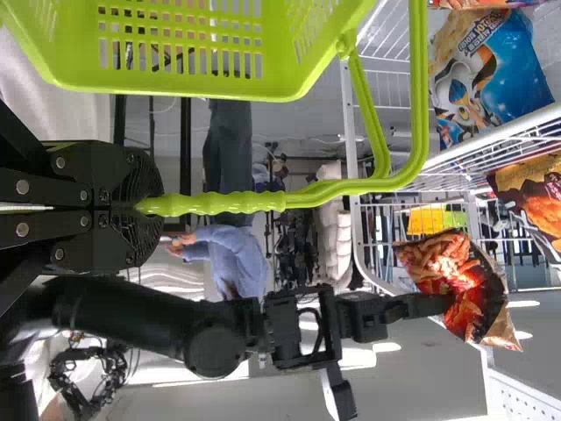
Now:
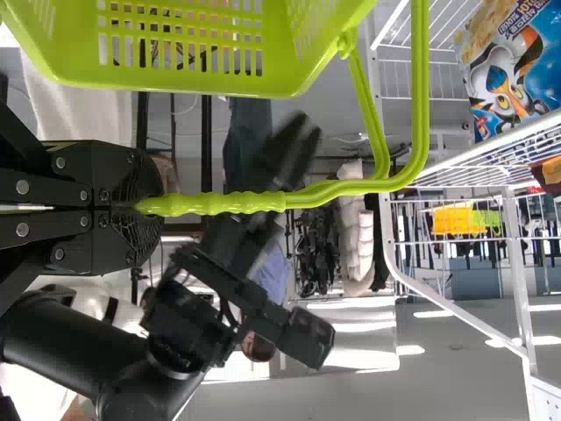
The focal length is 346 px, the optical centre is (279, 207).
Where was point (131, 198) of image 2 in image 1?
on the gripper
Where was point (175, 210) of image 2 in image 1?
moved
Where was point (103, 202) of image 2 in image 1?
on the gripper
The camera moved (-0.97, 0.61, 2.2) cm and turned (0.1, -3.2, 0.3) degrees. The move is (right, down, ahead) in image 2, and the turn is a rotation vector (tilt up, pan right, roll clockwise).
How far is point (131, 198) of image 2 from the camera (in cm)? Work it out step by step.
Same point in image 1: it moves with the camera, so can't triangulate
Estimated depth ≈ 17.2 cm
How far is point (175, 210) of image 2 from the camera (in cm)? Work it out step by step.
Same point in image 1: it moved, so can't triangulate
Estimated depth ≈ 17.2 cm
